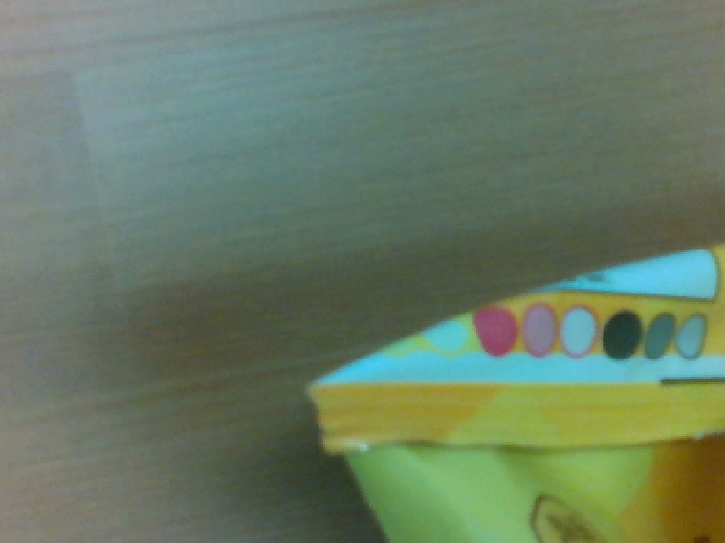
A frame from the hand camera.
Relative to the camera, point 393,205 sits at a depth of 5.8 inches.
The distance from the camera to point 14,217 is 5.8 inches.
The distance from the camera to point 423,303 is 5.9 inches.
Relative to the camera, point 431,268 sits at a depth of 5.9 inches.
